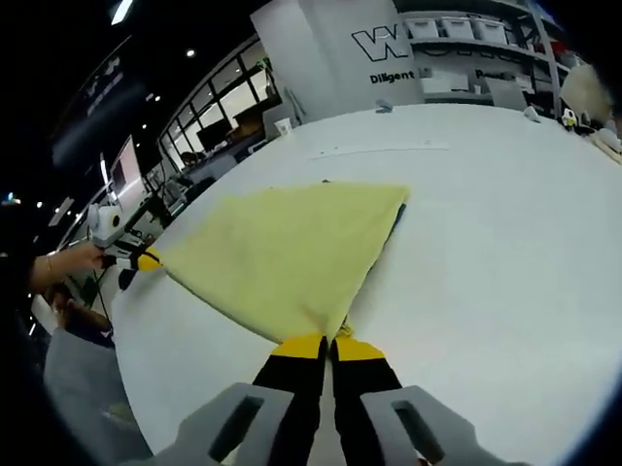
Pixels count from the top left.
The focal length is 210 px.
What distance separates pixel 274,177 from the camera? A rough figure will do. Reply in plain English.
As far as I can tell, pixel 274,177 is 0.44m from the camera.
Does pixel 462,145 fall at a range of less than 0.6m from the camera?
yes
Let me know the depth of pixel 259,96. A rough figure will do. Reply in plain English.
Measured from the camera, pixel 259,96 is 2.93m away.
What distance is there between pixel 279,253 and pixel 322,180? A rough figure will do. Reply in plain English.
The vector from pixel 279,253 to pixel 322,180 has a length of 0.18m.
